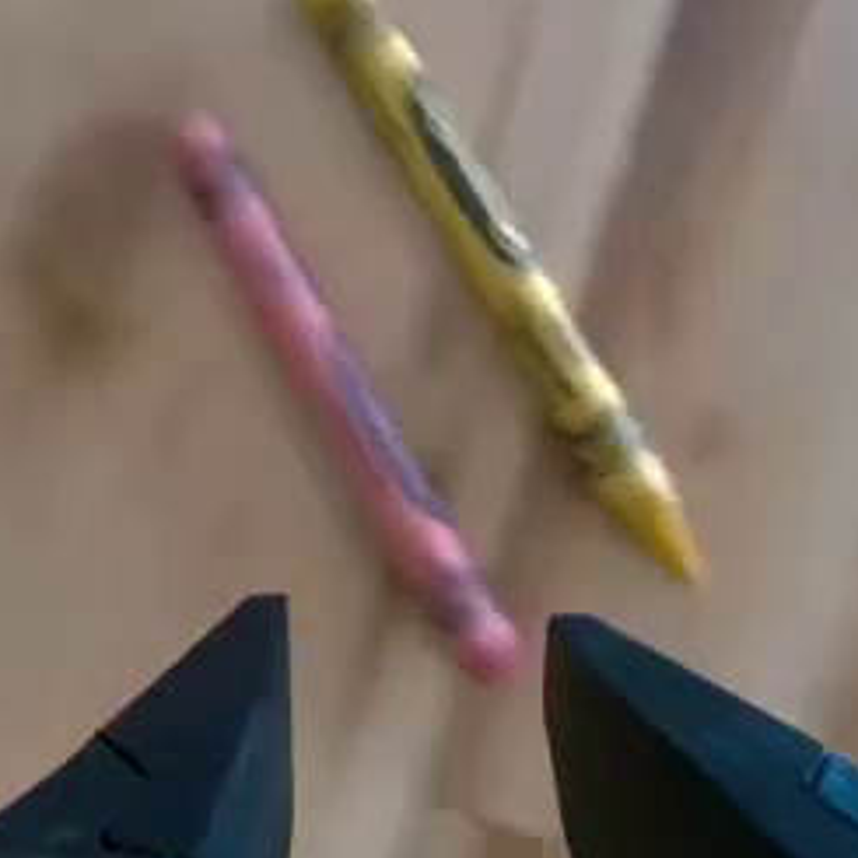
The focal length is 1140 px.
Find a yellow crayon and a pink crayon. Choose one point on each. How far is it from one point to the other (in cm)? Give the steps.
Yellow crayon: pixel (495, 257), depth ≈ 14.7 cm
Pink crayon: pixel (327, 390), depth ≈ 15.0 cm
Gap across the image ≈ 2.8 cm
Depth gap = 15.0 - 14.7 = 0.3 cm
Total distance = √(gap across the image² + depth gap²) = √(2.8² + 0.3²) = 2.8 cm
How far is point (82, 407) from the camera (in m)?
0.15
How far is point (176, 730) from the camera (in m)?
0.08
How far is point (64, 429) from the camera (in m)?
0.15
